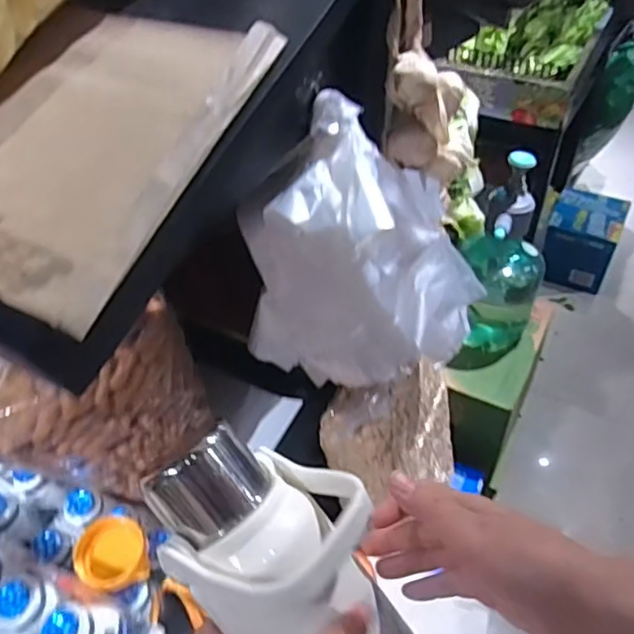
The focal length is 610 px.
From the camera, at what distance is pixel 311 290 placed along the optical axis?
614mm

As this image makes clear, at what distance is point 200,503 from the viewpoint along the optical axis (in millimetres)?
376

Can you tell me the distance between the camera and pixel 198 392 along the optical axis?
0.743 meters

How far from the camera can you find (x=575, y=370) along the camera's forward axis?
1975 mm

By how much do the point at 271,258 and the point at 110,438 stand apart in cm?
26.2

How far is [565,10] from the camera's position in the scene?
1927 mm

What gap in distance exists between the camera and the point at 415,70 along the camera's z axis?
0.572 meters

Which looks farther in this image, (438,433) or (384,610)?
(438,433)

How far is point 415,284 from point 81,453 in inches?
15.40

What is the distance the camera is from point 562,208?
2295 millimetres

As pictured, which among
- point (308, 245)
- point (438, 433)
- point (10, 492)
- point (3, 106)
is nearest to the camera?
point (3, 106)

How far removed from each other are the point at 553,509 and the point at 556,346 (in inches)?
23.08

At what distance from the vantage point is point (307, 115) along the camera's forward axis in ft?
1.833

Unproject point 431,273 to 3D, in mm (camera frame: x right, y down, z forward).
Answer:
(116, -44, 623)

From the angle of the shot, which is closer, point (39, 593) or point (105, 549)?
point (39, 593)

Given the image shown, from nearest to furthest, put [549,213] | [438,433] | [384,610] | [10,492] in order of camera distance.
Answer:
[384,610], [10,492], [438,433], [549,213]

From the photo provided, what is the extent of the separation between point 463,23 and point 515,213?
0.291 m

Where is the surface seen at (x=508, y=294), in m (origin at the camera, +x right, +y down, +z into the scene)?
(0.350, -0.040, 1.118)

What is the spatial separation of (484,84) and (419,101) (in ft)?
4.631

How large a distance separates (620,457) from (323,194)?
5.220 ft

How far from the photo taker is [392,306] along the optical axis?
0.645m

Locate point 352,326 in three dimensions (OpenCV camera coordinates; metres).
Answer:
(0.036, 0.010, 0.628)

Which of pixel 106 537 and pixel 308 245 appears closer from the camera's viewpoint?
pixel 308 245
